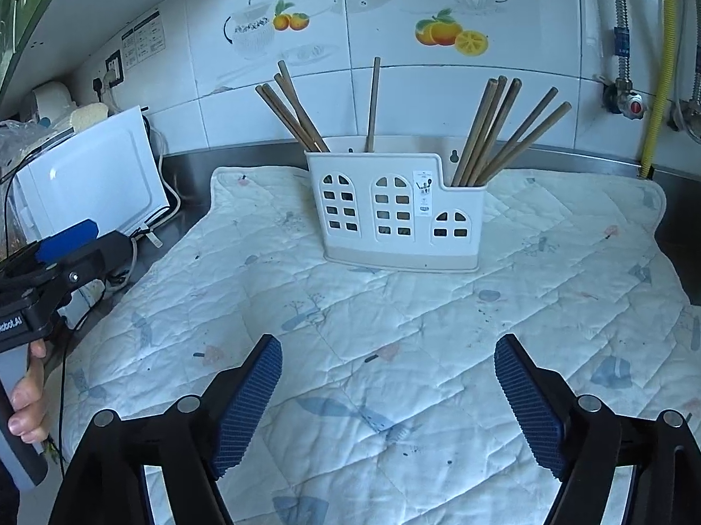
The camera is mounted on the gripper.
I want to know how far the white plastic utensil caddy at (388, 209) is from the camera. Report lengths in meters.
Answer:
0.347 m
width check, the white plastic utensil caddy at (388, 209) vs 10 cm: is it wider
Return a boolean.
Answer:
true
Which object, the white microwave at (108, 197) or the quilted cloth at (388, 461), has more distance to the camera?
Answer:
the white microwave
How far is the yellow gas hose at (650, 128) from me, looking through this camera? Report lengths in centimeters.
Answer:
33.1 cm
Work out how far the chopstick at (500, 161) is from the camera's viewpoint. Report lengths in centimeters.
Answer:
28.8 cm
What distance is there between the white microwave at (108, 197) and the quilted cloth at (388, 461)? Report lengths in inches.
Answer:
24.6 in
